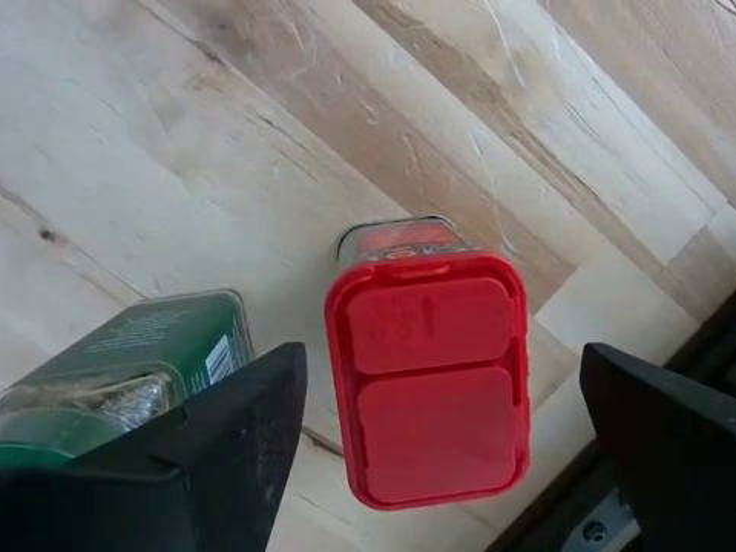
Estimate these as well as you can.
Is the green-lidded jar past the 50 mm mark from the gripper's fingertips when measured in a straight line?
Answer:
yep
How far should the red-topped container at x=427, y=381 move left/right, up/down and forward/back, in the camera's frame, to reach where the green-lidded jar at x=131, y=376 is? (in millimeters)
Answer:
70 mm to the left, then 1 mm up, then 1 mm back
